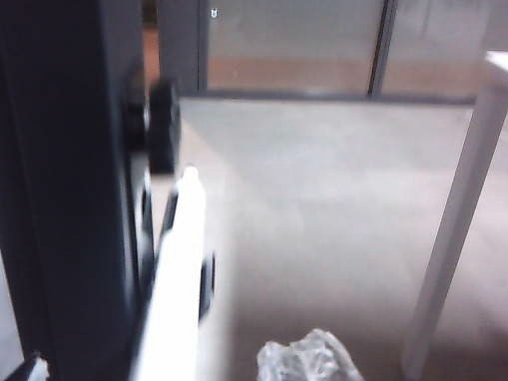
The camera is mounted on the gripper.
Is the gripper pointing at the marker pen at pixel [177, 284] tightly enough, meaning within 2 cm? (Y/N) Y
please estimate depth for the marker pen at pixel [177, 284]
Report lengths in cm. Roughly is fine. 13 cm
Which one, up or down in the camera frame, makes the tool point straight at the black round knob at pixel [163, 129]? Up
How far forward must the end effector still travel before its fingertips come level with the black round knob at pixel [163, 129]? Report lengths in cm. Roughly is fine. 3 cm
